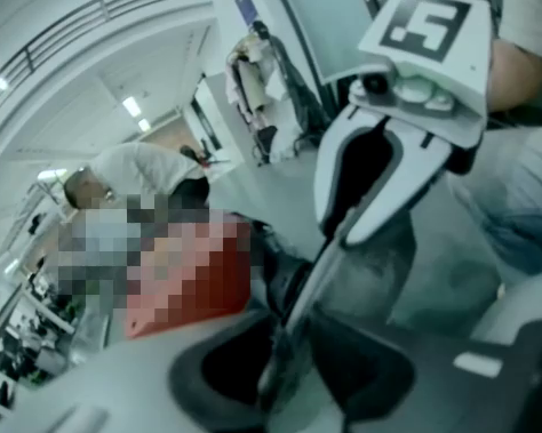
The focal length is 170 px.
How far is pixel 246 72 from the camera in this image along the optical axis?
2.020 m

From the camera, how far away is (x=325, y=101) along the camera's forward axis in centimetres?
218.6

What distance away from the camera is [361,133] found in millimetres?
111

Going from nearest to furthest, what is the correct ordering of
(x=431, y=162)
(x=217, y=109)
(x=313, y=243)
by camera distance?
(x=431, y=162)
(x=313, y=243)
(x=217, y=109)

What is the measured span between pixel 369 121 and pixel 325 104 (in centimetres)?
271.9

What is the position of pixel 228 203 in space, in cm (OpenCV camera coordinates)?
(-41.4, -12.3, 165.9)

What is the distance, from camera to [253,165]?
8.723 feet

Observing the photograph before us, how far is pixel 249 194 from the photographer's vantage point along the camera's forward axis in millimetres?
1610

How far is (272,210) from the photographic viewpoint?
3.843 feet

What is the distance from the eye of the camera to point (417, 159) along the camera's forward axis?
8.6cm

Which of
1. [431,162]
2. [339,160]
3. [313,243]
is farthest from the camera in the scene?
[313,243]

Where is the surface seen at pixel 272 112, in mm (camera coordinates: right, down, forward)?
(2, -1607, 2463)

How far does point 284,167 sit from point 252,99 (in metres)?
1.193

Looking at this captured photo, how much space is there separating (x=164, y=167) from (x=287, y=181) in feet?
3.195

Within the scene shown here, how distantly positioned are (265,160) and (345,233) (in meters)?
2.366

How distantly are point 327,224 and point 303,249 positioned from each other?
65.5cm

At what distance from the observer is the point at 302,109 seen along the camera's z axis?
180.7 centimetres

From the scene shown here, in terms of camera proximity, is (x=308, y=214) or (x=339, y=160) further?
(x=308, y=214)

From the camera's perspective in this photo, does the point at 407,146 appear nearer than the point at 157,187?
Yes

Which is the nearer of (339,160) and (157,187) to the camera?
(339,160)

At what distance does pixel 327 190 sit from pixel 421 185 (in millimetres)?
64

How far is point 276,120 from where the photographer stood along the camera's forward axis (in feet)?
8.285

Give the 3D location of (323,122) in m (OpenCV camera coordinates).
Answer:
(0.638, -1.204, 1.996)
